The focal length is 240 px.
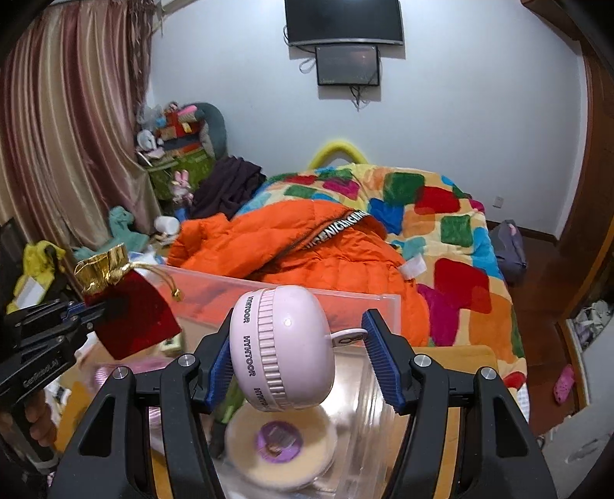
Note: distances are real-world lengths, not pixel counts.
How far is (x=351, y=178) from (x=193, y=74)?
162.0 cm

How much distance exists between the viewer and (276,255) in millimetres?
336

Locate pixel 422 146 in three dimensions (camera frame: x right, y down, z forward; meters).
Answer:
(0.792, -0.708, 1.390)

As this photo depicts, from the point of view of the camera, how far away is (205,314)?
9.76 inches

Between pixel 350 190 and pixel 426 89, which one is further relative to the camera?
pixel 426 89

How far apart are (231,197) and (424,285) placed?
76.1 centimetres

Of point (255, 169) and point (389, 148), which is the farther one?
point (389, 148)

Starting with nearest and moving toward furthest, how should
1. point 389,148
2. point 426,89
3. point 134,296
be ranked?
point 134,296
point 426,89
point 389,148

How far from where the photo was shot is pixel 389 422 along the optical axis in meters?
0.10

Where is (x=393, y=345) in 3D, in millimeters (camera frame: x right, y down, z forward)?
(33, 37, 82)

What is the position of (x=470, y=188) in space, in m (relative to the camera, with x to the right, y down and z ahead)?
(1.236, -0.466, 1.451)

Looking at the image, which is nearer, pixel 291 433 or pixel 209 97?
pixel 291 433

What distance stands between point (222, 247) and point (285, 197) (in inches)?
18.41

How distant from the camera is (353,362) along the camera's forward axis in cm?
20.7

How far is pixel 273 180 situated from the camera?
3.343 ft

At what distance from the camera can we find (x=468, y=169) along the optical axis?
4.498 ft

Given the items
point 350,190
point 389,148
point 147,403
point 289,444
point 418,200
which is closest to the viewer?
point 147,403

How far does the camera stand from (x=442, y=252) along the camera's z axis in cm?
53.7

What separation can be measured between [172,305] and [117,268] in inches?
5.60

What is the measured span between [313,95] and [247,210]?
1089 mm

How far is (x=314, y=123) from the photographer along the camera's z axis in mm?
1488

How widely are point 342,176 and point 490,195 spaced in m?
1.38

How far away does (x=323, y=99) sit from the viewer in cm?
137.4
